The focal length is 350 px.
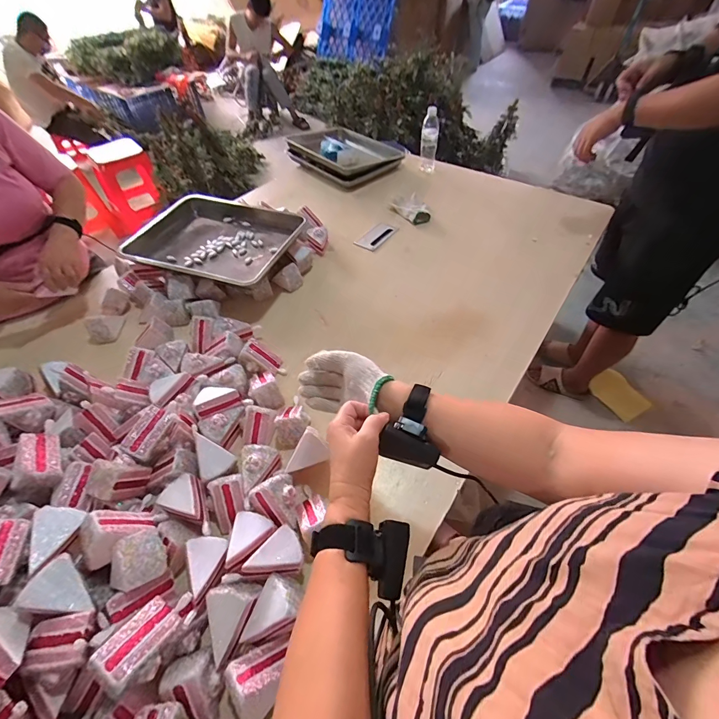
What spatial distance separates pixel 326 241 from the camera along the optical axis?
1079 millimetres

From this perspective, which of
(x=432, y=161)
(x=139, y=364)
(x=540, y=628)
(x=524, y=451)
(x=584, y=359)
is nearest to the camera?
(x=540, y=628)

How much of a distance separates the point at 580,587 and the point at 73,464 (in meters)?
0.713

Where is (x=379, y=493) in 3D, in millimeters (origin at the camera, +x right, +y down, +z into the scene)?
(37, 247, 636)

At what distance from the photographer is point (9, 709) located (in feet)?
1.219

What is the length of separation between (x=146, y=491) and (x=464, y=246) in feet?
3.456

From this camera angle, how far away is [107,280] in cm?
99.0

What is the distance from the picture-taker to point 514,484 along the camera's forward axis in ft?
1.241

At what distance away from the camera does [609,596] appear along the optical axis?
192 mm

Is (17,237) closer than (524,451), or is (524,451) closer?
(524,451)

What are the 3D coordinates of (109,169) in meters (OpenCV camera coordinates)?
(-1.536, -1.166, 2.131)

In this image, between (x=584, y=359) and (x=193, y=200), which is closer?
(x=193, y=200)

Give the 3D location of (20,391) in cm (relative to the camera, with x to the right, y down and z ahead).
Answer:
(-68.7, 6.6, 70.3)

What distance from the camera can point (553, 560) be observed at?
0.226 m

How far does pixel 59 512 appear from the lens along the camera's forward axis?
48.6 cm

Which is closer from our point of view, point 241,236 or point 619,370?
point 241,236

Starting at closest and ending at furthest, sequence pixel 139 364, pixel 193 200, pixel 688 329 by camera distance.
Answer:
pixel 139 364 < pixel 193 200 < pixel 688 329

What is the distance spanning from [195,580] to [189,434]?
0.243 meters

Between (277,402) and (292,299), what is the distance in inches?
12.89

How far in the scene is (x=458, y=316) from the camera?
41.65 inches

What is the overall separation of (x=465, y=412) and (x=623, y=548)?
0.211 metres

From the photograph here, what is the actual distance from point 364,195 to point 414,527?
1.141 metres

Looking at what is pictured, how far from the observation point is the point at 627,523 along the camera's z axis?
215 mm
